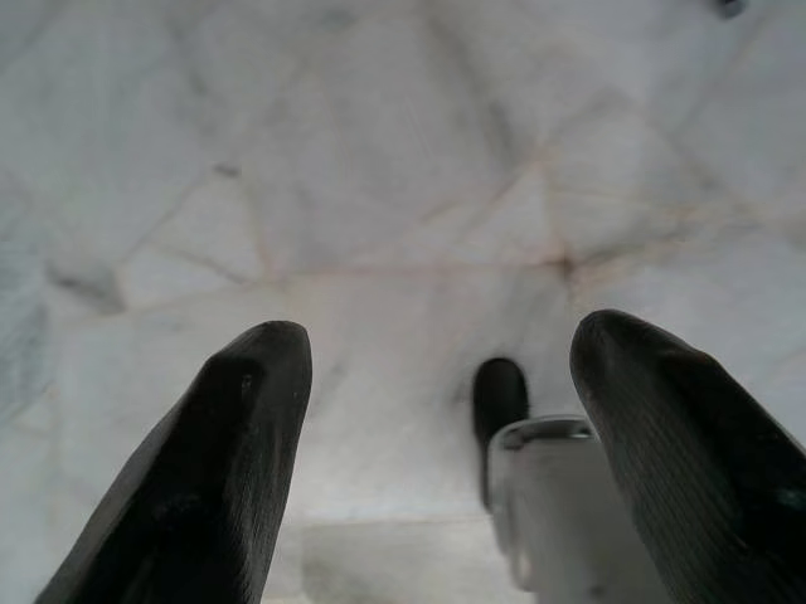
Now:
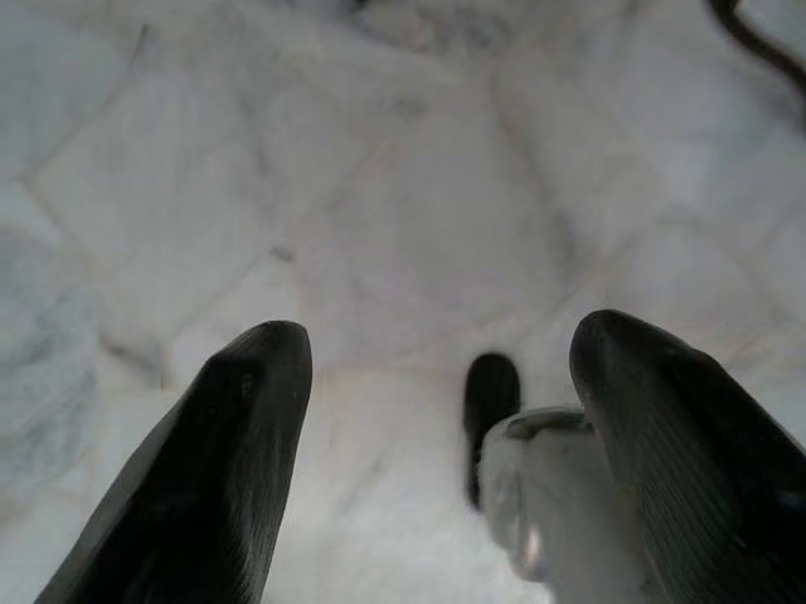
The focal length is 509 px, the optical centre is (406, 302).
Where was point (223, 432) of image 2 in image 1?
on the gripper
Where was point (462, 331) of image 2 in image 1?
[409, 227]
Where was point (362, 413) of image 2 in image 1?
[318, 317]
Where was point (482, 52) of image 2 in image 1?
out of view
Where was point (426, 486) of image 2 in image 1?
[387, 381]
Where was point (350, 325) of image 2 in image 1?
[299, 232]
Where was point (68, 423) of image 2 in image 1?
[24, 360]
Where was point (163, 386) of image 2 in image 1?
[118, 311]
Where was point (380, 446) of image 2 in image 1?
[339, 346]
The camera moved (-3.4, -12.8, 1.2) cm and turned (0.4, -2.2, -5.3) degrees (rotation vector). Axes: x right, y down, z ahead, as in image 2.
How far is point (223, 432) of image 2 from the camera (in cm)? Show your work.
In image 1: it moves with the camera, so can't triangulate
Estimated depth ≈ 6.2 cm
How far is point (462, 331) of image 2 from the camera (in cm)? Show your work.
In image 1: (409, 227)
Lens distortion: small
With the camera's turn undone = (409, 227) rotated by (-0.4, 2.2, 5.3) degrees = (435, 232)
Disparity in y = 232 - 331 = -99 px
Pixels from centre = 232 - 302 = -70 px
Depth = (focal length * move down - pixels from centre * move ahead) / disparity = (509 * (-12.8) - (-70) * 1.2) / (-99) = (-6515.2 - (-84)) / (-99) = -6431.2 / (-99) = 65.0 cm
